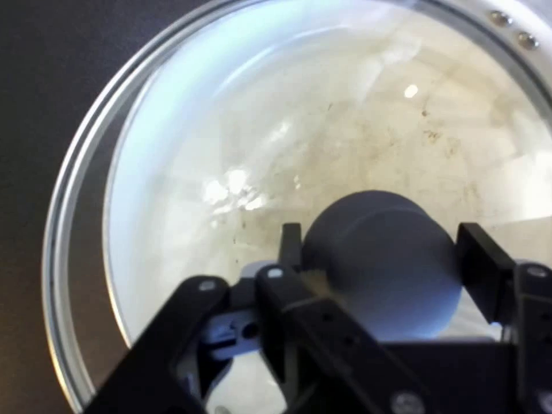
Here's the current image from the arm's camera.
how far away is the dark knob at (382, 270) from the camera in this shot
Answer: Roughly 16 centimeters.
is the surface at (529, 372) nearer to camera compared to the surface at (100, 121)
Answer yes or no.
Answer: Yes.
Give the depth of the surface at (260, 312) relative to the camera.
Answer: Roughly 12 centimeters.
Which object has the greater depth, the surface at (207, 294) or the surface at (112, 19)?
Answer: The surface at (112, 19).
